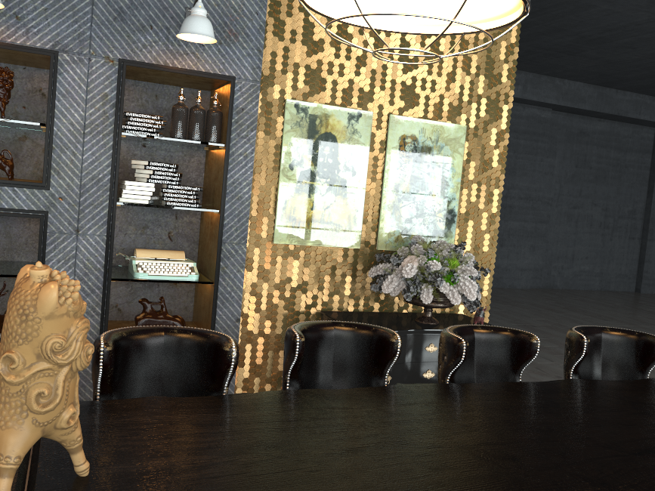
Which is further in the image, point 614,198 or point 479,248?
point 614,198

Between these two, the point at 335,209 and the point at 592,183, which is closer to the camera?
the point at 335,209

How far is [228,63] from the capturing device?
4.51m

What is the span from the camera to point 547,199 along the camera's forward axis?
46.9 feet

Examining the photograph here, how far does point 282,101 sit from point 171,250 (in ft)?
4.50

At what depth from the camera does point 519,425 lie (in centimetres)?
228

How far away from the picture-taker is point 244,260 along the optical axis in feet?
15.4

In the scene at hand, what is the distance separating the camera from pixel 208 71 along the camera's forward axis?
446 centimetres

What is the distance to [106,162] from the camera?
4295mm

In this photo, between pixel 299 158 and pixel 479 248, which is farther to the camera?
pixel 479 248

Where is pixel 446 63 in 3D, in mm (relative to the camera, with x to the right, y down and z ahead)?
(970, -1475, 5410)

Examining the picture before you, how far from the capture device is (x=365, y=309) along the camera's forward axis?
5.38 meters

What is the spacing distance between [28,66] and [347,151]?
2314 mm

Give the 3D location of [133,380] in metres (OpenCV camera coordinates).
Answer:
(-0.69, 0.48, 2.41)

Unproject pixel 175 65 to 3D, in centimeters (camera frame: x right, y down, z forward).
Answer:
(-99, -118, 438)

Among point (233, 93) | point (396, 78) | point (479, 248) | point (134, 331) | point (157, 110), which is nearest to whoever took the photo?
point (134, 331)

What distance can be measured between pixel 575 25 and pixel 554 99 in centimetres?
394

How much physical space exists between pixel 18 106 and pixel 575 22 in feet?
24.9

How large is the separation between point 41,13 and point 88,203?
1.18 metres

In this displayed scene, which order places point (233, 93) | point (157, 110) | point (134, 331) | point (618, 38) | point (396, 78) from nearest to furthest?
point (134, 331)
point (233, 93)
point (157, 110)
point (396, 78)
point (618, 38)

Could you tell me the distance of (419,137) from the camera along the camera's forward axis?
17.6ft

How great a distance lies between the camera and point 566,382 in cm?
292

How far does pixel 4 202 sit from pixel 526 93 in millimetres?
10980
